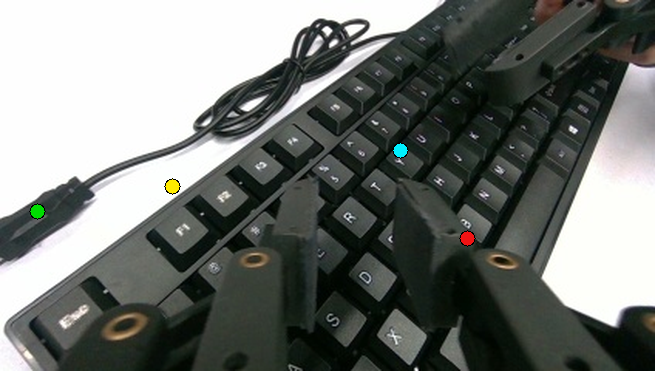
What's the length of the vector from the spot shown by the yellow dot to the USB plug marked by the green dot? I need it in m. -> about 0.047 m
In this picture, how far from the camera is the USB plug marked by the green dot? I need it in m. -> about 0.123 m
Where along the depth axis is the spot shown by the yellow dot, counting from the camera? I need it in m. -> about 0.148 m
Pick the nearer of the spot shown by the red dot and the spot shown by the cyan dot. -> the spot shown by the red dot
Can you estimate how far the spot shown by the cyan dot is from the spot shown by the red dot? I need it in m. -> about 0.085 m
